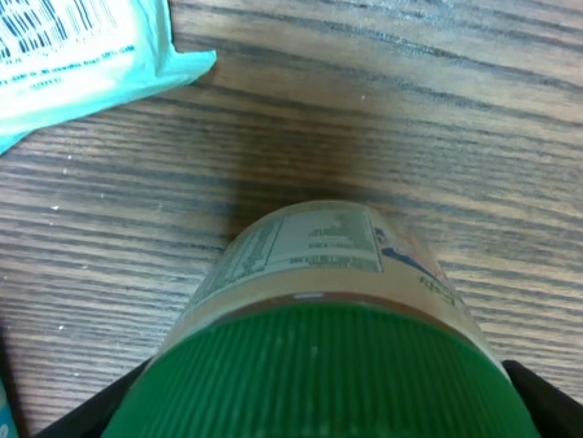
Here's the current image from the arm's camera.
[request] After mirroring the image top-to-bottom, which would appear higher, the green-lidded jar seen at (325, 363) or the barcode label seen at (31, 22)?
[reply] the green-lidded jar
[request] In which direction, rightward or leftward from the camera, would a sideways sweep of the green-lidded jar seen at (325, 363) bring it into contact with the barcode label seen at (31, 22)?
[reply] leftward
[request] Would pushing the ribbed green lid seen at (307, 381) to the right, as seen from the camera, move it toward the Kleenex tissue pack seen at (48, 57)?
[reply] no
[request] In a right-to-left scan of the image, is the Kleenex tissue pack seen at (48, 57) met before or after the midpoint?
[reply] after
[request] Two claims: the green-lidded jar seen at (325, 363) is to the left of the barcode label seen at (31, 22), or the green-lidded jar seen at (325, 363) is to the right of the barcode label seen at (31, 22), from the camera's view. Which direction appears in the true claim: left or right?
[reply] right
